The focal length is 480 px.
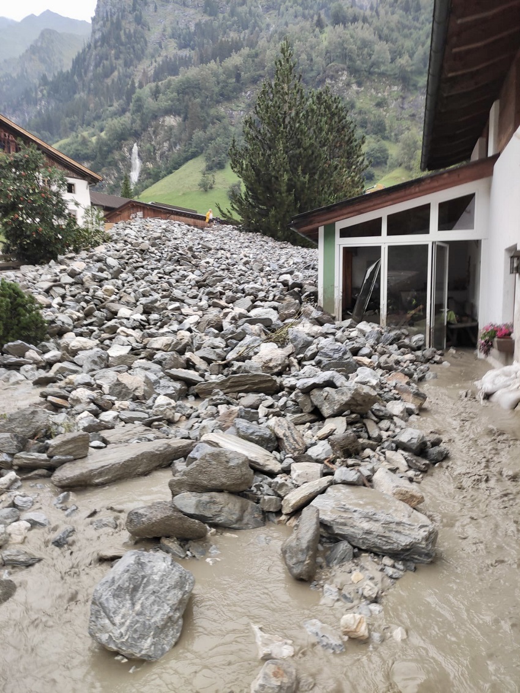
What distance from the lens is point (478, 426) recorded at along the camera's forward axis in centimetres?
610

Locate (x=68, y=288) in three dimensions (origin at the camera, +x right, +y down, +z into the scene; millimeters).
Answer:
(-4854, -1483, 12281)

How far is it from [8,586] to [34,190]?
15556 millimetres

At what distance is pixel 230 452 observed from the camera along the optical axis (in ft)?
14.5

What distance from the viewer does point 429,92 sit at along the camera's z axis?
8.40 m

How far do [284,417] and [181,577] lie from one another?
3.09 m

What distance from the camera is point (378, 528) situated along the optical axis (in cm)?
378

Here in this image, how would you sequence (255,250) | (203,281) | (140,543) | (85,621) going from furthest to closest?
1. (255,250)
2. (203,281)
3. (140,543)
4. (85,621)

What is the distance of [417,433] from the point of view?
543 centimetres

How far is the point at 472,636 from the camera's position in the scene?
9.75ft

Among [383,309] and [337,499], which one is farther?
[383,309]

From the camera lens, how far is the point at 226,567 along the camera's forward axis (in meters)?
3.65

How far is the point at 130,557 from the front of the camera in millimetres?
3170

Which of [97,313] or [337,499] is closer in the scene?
[337,499]

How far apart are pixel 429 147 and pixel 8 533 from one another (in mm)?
13156

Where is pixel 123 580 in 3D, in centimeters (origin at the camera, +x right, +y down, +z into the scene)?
(-85, 145, 301)

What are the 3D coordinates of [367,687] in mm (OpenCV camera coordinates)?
(593, 1872, 2654)

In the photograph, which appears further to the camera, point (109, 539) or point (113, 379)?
point (113, 379)

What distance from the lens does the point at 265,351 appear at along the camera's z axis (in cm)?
805

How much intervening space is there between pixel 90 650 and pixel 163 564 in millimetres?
605

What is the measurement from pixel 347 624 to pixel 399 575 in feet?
2.39

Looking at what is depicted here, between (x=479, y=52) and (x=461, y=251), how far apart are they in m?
3.90

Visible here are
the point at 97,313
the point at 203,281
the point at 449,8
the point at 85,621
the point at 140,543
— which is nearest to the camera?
the point at 85,621
